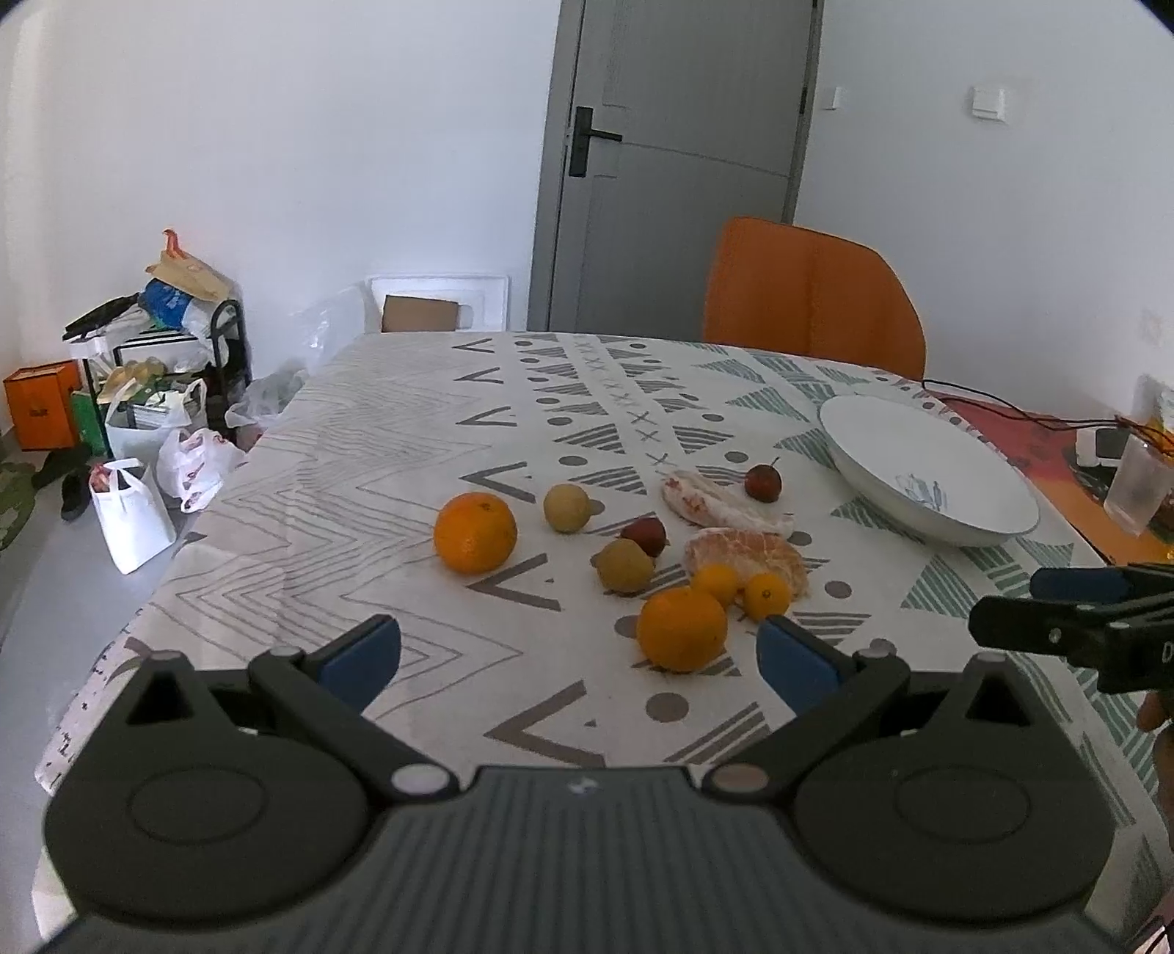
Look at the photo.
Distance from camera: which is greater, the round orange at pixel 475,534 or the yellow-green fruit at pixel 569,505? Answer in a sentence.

In this photo, of the round orange at pixel 475,534 and the yellow-green fruit at pixel 569,505, the more distant one is the yellow-green fruit.

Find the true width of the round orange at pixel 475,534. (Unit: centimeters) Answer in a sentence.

To fit around the round orange at pixel 475,534, the fingers should spread 4.0 centimeters.

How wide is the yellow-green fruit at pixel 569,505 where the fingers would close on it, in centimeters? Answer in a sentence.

Edge to edge, the yellow-green fruit at pixel 569,505 spans 2.5 centimeters.

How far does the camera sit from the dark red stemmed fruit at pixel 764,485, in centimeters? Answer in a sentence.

The camera is separated from the dark red stemmed fruit at pixel 764,485 by 35.0 centimeters.

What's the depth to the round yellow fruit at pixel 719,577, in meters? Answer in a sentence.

The round yellow fruit at pixel 719,577 is at a depth of 0.261 meters.

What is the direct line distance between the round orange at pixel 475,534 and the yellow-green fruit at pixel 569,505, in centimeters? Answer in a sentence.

In the real scene, the round orange at pixel 475,534 and the yellow-green fruit at pixel 569,505 are separated by 6.3 centimeters, point to point.

